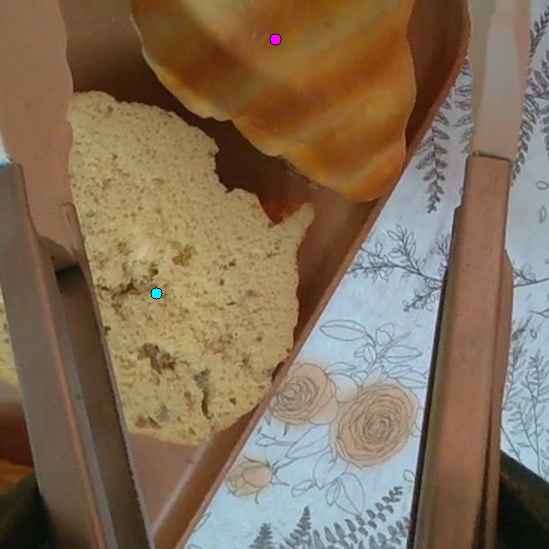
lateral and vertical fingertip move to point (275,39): Right: 0.1 centimetres, up: 6.1 centimetres.
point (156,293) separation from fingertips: 8.7 centimetres.
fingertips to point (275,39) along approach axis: 7.9 centimetres.
